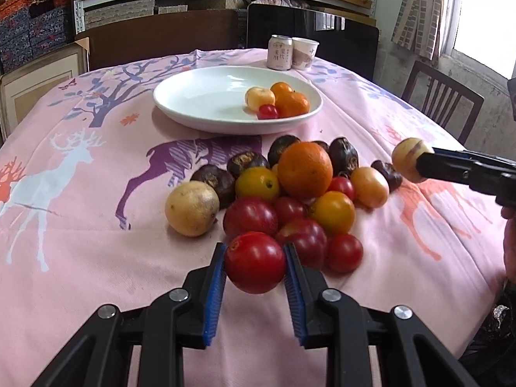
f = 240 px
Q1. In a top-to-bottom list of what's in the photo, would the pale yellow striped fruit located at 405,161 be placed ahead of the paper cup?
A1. no

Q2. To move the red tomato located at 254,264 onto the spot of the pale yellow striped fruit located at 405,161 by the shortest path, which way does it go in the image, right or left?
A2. right

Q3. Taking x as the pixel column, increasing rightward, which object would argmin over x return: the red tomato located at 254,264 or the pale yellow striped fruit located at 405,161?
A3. the red tomato

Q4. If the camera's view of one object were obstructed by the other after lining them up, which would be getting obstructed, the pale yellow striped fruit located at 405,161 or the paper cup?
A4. the paper cup

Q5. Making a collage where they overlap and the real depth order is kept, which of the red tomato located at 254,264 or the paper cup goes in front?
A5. the red tomato

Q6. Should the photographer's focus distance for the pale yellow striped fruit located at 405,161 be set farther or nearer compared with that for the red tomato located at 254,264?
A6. farther

